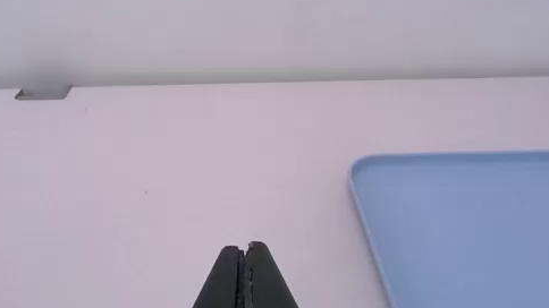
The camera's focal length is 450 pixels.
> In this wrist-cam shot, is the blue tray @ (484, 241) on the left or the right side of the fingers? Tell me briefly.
Right, judging by the image.
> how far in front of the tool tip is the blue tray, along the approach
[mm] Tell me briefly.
About 194 mm.
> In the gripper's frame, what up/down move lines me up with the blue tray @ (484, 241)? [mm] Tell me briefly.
Go 173 mm down.
